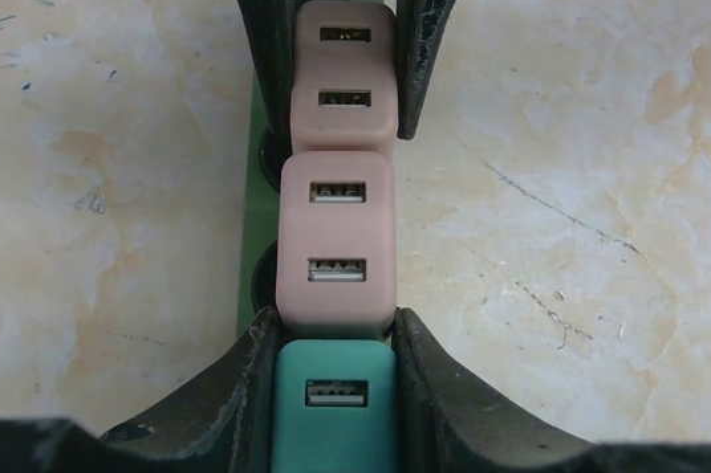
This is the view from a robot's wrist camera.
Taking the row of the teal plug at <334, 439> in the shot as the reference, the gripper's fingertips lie above it.
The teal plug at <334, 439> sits 0.04 m from the gripper's fingertips.
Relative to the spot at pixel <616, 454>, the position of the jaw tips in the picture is higher.
